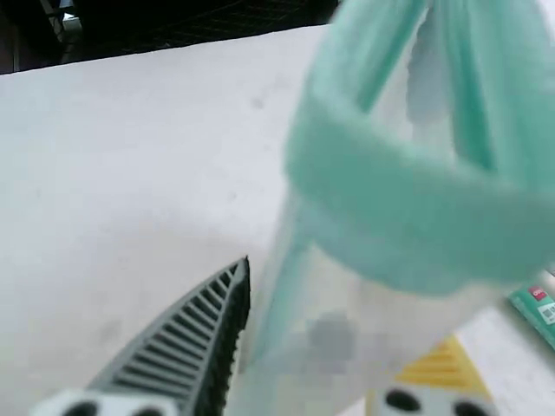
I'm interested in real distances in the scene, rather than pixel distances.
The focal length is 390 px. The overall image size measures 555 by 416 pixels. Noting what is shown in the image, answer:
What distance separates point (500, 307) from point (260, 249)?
0.527 ft

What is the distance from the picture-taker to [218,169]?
1.050 ft

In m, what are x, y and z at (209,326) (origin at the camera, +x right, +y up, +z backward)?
(-0.018, -0.030, -0.102)

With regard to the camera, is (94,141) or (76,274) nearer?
(76,274)

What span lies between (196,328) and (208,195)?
21.2 cm

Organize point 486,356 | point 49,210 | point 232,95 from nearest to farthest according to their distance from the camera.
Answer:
point 486,356, point 49,210, point 232,95

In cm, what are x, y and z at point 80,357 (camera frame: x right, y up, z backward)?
(-11.7, -8.8, -23.3)

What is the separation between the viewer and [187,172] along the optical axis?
318 millimetres

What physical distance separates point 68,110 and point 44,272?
167mm

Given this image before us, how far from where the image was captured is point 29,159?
0.326 m

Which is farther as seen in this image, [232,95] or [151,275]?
[232,95]

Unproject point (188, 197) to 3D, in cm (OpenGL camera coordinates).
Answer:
(-7.0, 0.9, -30.3)

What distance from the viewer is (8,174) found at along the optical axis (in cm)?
31.6

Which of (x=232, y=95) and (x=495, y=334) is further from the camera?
(x=232, y=95)

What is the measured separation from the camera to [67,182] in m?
0.311

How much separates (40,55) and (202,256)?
1155 mm

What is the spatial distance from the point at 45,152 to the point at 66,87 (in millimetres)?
86

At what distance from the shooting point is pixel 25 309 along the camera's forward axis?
249 millimetres

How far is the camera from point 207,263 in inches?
10.61

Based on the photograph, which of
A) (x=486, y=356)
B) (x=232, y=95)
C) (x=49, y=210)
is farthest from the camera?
(x=232, y=95)

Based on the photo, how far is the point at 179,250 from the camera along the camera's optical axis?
0.275 metres

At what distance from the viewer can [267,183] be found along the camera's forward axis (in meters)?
0.311

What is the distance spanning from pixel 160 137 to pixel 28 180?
0.108m
